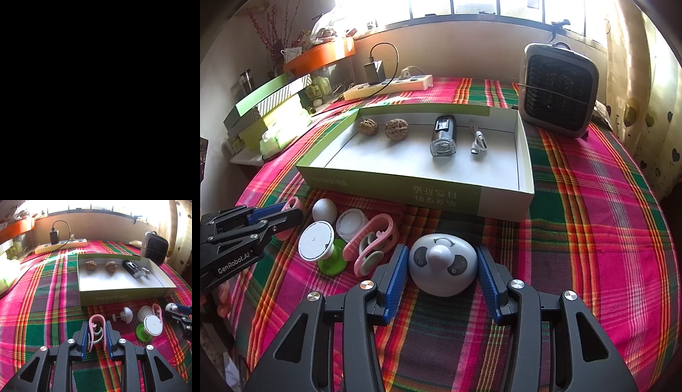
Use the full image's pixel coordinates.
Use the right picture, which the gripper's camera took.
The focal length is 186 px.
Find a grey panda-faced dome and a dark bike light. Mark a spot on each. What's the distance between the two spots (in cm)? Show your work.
Grey panda-faced dome: at (442, 264), depth ≈ 10.1 cm
Dark bike light: at (443, 135), depth ≈ 19.0 cm
Offset in the image plane ≈ 10.6 cm
Depth offset = 19.0 - 10.1 = 8.9 cm
Distance = √(offset in the image plane² + depth offset²) = √(10.6² + 8.9²) = 13.8 cm
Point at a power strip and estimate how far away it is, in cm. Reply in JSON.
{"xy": [390, 88], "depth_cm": 39.2}
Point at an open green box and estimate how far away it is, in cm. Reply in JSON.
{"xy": [393, 188], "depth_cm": 14.7}
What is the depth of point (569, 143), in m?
0.211
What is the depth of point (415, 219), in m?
0.153
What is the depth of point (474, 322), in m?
0.098
